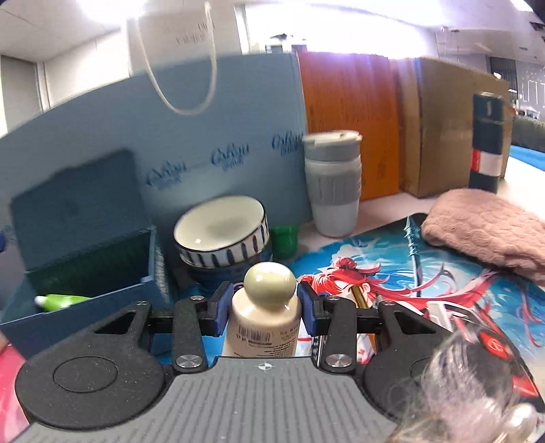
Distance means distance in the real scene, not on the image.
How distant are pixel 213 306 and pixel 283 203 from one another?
29.5 cm

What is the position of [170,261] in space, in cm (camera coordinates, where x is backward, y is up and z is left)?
(-31.9, -4.6, 12.1)

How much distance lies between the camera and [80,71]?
2470mm

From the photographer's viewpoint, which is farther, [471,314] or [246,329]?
[471,314]

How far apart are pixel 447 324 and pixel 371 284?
0.103 m

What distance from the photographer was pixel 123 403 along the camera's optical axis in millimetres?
39

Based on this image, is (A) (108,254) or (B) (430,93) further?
(B) (430,93)

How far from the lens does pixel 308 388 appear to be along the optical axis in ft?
0.163

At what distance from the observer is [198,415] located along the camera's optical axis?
0.133 ft

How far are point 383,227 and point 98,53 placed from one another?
13.567 ft

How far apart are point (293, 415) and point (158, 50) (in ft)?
1.164

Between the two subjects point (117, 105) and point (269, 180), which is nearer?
point (117, 105)

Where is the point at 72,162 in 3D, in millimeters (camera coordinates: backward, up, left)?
(-240, 78, 231)

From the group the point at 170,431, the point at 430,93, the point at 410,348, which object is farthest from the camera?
the point at 430,93

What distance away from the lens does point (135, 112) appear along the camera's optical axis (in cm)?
25.3

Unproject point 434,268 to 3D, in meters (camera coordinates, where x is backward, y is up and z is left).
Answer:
(-0.264, -0.052, -0.216)

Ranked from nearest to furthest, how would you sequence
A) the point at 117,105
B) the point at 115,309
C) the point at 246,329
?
the point at 246,329 < the point at 115,309 < the point at 117,105

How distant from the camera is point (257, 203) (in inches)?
11.90

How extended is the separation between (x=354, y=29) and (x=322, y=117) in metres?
4.561

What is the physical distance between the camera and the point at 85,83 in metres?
2.583

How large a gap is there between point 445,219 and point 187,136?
0.360 meters

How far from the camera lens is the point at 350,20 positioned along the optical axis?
3138 mm

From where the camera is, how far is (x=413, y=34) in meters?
3.390
